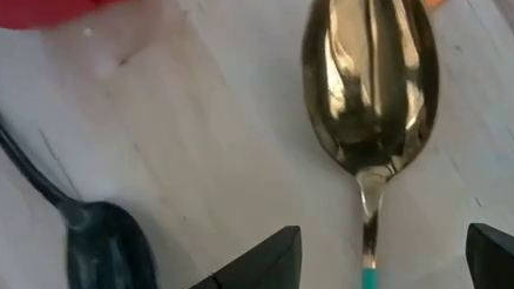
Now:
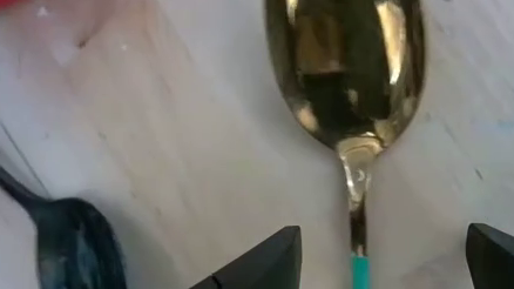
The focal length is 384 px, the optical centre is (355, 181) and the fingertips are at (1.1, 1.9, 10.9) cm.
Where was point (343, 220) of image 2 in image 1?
[356, 236]
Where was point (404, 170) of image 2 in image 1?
[413, 194]
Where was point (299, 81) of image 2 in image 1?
[329, 115]
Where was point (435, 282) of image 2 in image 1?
out of view
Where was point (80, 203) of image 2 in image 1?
[111, 208]
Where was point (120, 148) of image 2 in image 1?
[151, 158]
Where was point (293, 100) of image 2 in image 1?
[322, 131]
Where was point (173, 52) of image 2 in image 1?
[208, 75]
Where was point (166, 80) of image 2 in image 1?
[200, 100]
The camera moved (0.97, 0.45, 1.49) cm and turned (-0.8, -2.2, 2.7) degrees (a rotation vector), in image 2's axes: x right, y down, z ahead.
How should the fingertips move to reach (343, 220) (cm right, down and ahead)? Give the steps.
Match in image 1: (356, 236)
Lens distortion: small
With the camera's turn undone = (356, 236) rotated by (0.8, 2.2, -2.7) degrees = (373, 230)
Parallax in x = 373 - 343 = 30 px
Pixels from centre = 373 - 355 = 18 px
Depth = (focal length · move right - pixels from centre · move ahead) / parallax = (384 · 0.97 - 18 · 1.49) / 30 = (372.48 - 26.82) / 30 = 345.66 / 30 = 11.5 cm
Right of the camera = (x - centre x) · depth / focal length = (343 - 355) · 11.5 / 384 = -0.4 cm
Down from the camera = (y - centre y) · depth / focal length = (220 - 181) · 11.5 / 384 = 1.2 cm
Offset = (right, down, depth) - fingertips = (-0.4, 1.2, 11.5) - (1.1, 1.9, 10.9) = (-1.5, -0.7, 0.6) cm
Between the fingers? maybe
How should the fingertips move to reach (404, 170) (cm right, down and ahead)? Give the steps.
Match in image 1: (413, 194)
Lens distortion: small
With the camera's turn undone = (413, 194) rotated by (0.8, 2.2, -2.7) degrees = (429, 186)
Parallax in x = 429 - 404 = 25 px
Pixels from centre = 429 - 355 = 74 px
Depth = (focal length · move right - pixels from centre · move ahead) / parallax = (384 · 0.97 - 74 · 1.49) / 25 = (372.48 - 110.26) / 25 = 262.22 / 25 = 10.5 cm
Right of the camera = (x - centre x) · depth / focal length = (404 - 355) · 10.5 / 384 = 1.3 cm
Down from the camera = (y - centre y) · depth / focal length = (170 - 181) · 10.5 / 384 = -0.3 cm
Offset = (right, down, depth) - fingertips = (1.3, -0.3, 10.5) - (1.1, 1.9, 10.9) = (0.2, -2.2, -0.4) cm
Between the fingers? no
